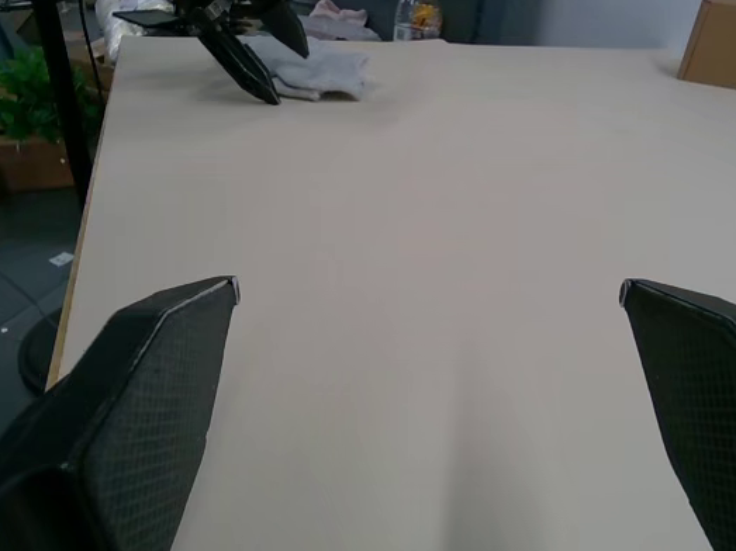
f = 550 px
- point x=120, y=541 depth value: 6.1 cm
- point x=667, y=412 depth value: 8.4 cm
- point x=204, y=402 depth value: 8.8 cm
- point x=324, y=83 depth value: 43.2 cm
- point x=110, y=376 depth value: 6.4 cm
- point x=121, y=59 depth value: 54.3 cm
